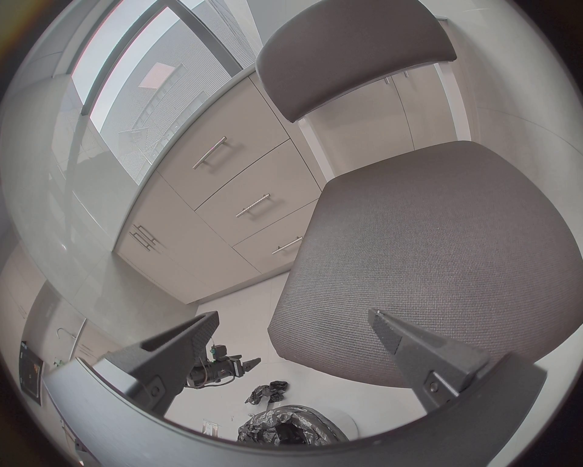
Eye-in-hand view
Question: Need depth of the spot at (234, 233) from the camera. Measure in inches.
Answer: Approximately 25.0 in.

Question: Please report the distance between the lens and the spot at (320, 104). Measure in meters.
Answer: Close to 0.267 m.

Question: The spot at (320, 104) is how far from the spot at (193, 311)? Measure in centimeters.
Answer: It comes to 146.0 cm.

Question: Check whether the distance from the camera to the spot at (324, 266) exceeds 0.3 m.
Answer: no

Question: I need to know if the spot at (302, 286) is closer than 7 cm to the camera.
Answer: no

